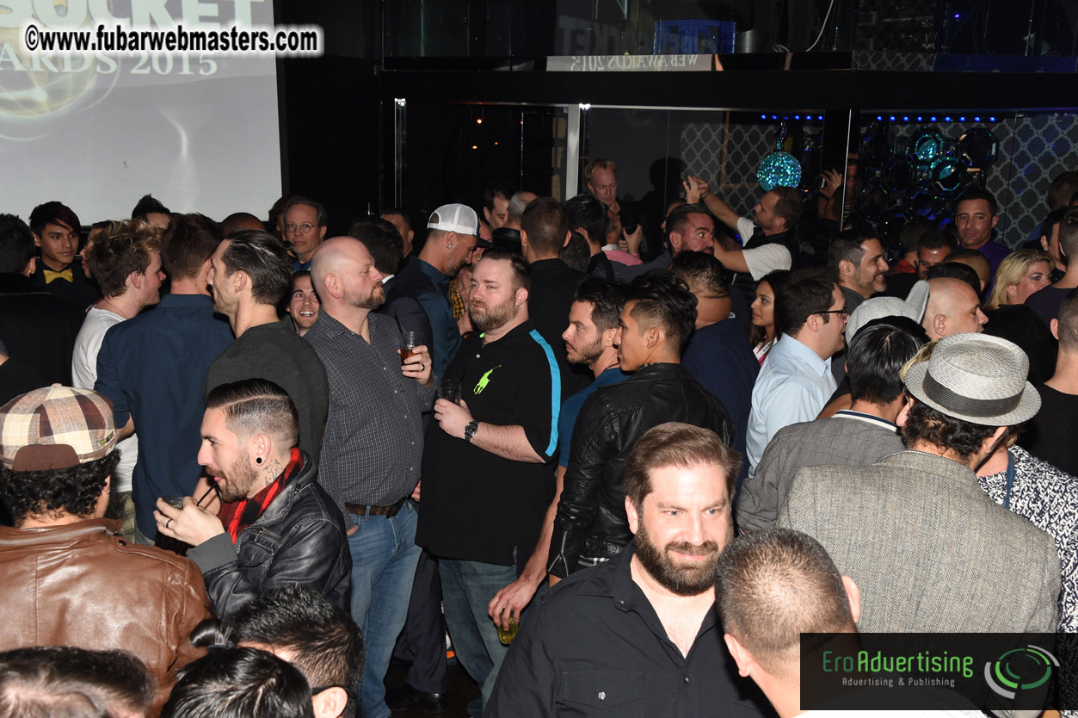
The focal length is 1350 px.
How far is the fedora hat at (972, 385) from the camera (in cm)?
243.0
